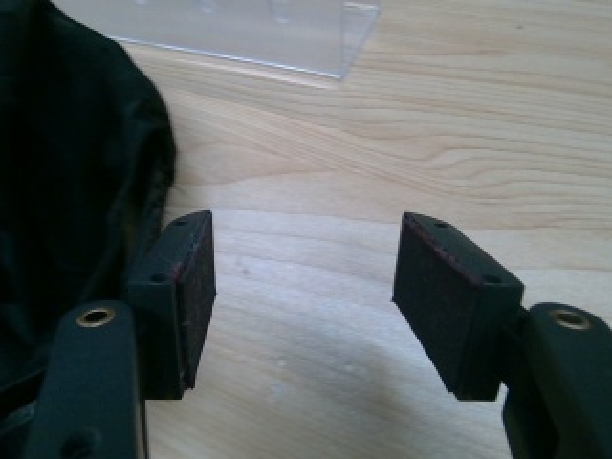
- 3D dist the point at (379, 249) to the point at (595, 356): 9.2 centimetres.
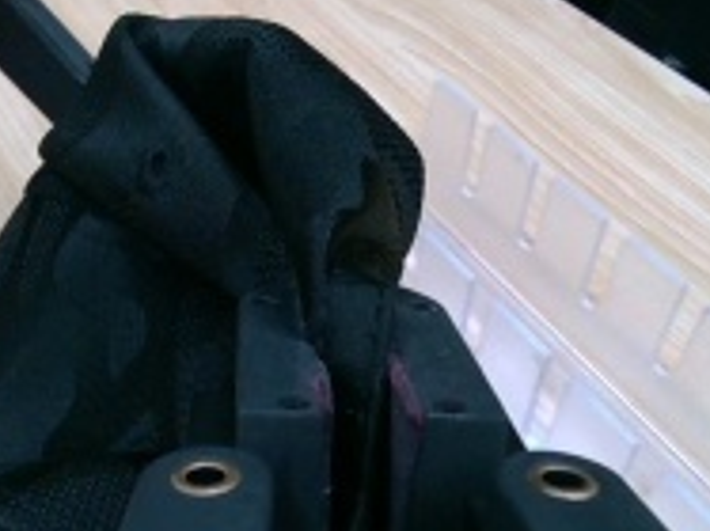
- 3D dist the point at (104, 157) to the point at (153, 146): 1.2 centimetres.
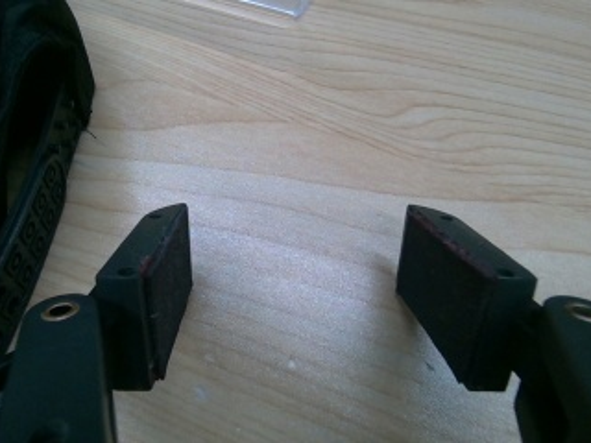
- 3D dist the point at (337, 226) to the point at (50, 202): 8.3 centimetres.
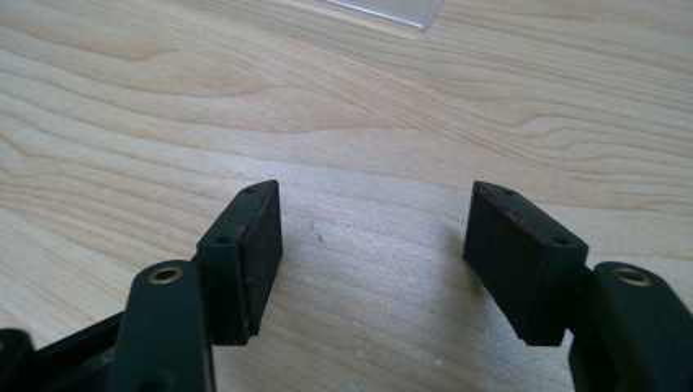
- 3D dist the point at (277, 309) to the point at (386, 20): 13.7 centimetres.
